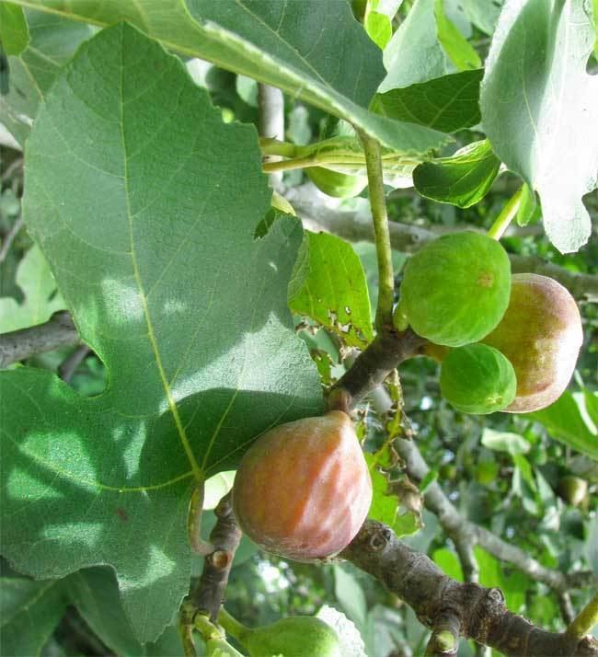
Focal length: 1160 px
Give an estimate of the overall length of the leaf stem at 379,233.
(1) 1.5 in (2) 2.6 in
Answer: (2)
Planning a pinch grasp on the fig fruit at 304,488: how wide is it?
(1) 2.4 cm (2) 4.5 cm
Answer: (2)
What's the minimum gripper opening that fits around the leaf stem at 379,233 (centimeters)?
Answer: 0.5 cm.
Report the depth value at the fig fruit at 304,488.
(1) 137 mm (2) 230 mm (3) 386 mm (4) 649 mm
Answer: (3)
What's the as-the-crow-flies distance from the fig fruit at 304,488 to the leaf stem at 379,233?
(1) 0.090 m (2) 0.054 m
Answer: (1)
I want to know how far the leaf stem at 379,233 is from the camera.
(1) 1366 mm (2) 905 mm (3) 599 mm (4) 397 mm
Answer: (4)
